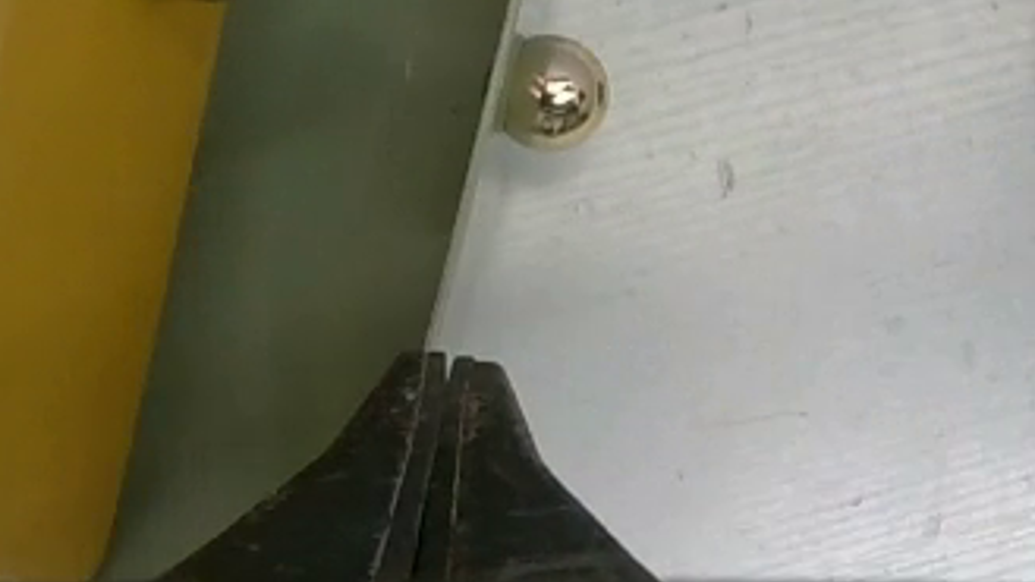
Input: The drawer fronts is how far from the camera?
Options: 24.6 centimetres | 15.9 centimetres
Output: 24.6 centimetres
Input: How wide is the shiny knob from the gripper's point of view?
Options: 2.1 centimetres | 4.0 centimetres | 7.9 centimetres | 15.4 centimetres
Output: 2.1 centimetres
